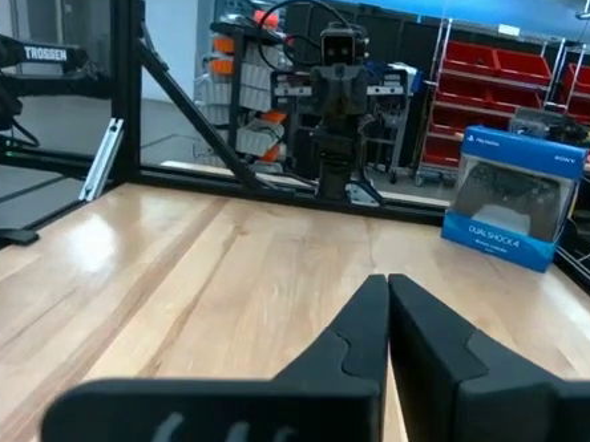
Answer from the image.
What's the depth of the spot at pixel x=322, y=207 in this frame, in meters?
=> Roughly 0.739 m from the viewpoint.
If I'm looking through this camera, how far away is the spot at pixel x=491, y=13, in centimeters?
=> That's 414.9 cm.
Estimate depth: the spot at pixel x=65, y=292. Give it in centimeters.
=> Maybe 42.8 cm.
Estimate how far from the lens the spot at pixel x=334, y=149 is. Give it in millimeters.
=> I'd estimate 712 mm.
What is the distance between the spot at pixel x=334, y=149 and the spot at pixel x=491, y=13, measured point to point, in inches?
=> Around 174.0 in, point to point.
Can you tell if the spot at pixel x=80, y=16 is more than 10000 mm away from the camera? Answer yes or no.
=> no
